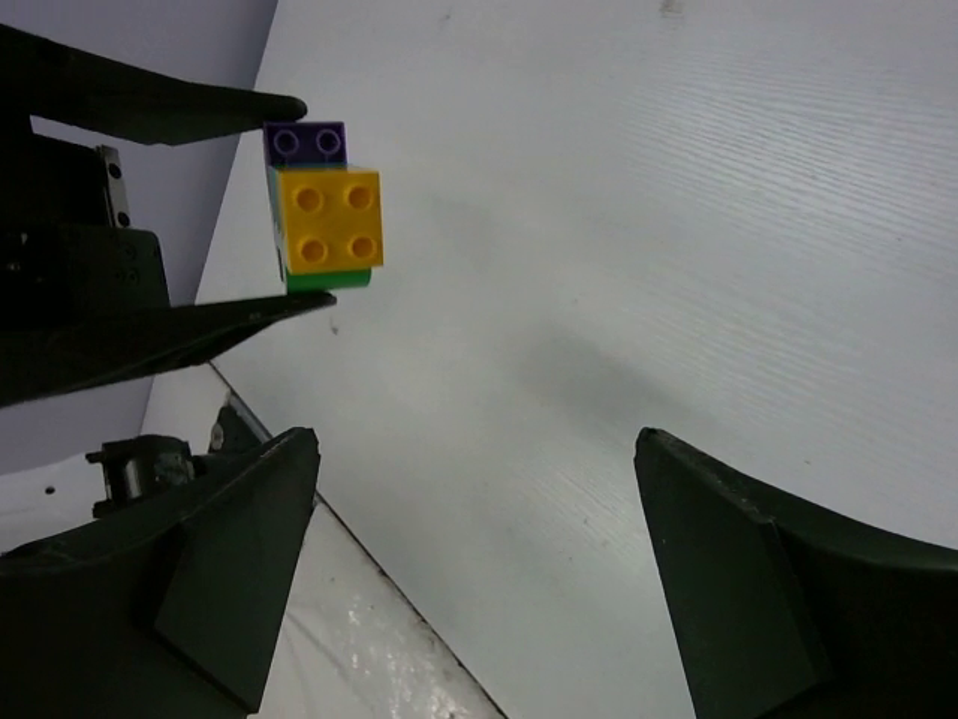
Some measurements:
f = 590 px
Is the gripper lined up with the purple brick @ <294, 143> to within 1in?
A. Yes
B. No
B

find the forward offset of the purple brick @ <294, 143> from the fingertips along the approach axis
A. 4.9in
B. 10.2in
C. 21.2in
A

